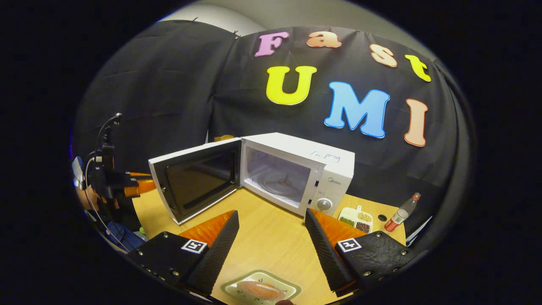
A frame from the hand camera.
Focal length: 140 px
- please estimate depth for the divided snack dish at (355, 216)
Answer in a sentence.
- In camera coordinates, the divided snack dish at (355, 216) has a depth of 42.5 centimetres.
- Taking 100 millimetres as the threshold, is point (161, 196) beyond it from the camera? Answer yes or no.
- yes
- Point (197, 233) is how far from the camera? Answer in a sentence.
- The range from the camera to point (197, 233) is 8.5 centimetres.
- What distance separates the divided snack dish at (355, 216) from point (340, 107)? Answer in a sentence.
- In the real scene, the divided snack dish at (355, 216) and point (340, 107) are separated by 61.2 centimetres, point to point.
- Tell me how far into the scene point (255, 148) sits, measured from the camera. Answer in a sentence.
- Point (255, 148) sits 48.4 centimetres from the camera.
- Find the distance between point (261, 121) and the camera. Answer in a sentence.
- From the lens, point (261, 121) is about 89.9 centimetres away.
